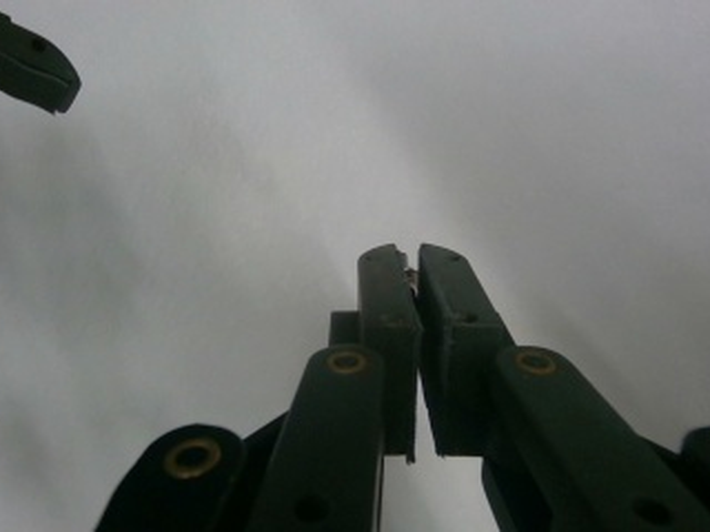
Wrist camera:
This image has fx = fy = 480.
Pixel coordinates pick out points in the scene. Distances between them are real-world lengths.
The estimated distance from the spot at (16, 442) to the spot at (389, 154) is 0.151 m.
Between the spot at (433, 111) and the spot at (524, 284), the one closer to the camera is the spot at (524, 284).
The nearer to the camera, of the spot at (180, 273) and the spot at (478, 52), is the spot at (180, 273).
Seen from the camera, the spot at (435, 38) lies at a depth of 0.196 m.
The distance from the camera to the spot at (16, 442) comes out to 0.145 m.
